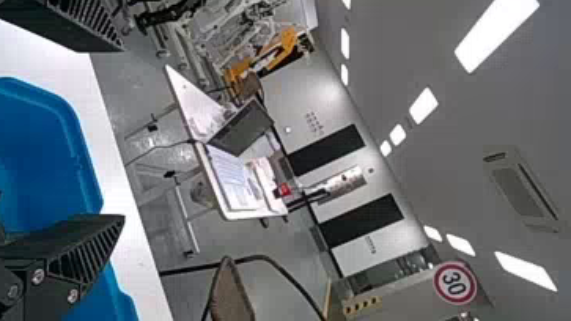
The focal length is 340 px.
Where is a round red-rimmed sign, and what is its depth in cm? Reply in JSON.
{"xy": [456, 285], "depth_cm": 395.0}
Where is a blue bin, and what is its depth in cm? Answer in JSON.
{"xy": [22, 154], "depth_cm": 33.6}
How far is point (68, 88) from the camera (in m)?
0.500
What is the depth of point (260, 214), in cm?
145.2
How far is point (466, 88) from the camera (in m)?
3.597
